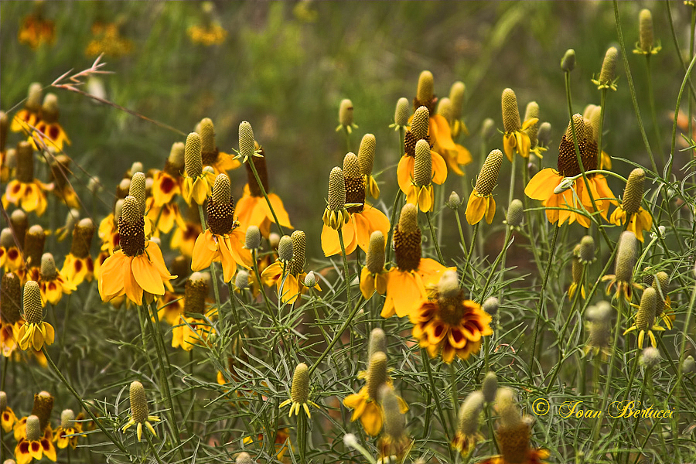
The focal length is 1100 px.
From the lens, the yellow-green seed cone at (376, 373) is about 478 millimeters away.
The distance between the lens and the prairie coneflower at (409, 267) is 525 millimeters.
Along the camera's viewing axis, the green cone seed head at (392, 413) is 448 millimeters out.
The surface at (21, 190) lies at roughly 713 millimeters from the camera.
The surface at (413, 245) appears at a camera distance of 522 millimeters.
The distance from the camera to the brown cone-shaped seed head at (422, 164) is 551 millimeters.
The real-world distance between the yellow-green seed cone at (376, 373) and the prairie coneflower at (409, 267) is approximately 67 millimeters.
